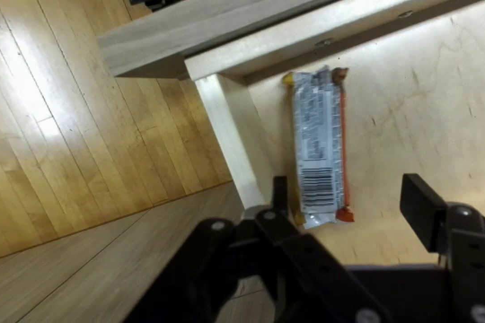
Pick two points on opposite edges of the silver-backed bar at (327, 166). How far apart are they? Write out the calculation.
Real span ≈ 11.6 cm
Opposite edges: (315, 71), (335, 221)
Span in the image = √((335 - 315)² + (221 - 71)²) = 151 px
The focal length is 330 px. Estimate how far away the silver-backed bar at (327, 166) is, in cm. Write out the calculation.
Depth = focal length × real span / span in the image = 330 × 11.6 / 151 = 25.4 cm
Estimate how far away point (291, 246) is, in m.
0.095
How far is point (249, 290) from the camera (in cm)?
36.2
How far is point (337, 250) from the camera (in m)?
0.290
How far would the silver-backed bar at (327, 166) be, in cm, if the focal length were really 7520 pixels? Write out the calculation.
Depth = focal length × real span / span in the image = 7520 × 11.6 / 151 = 577.7 cm
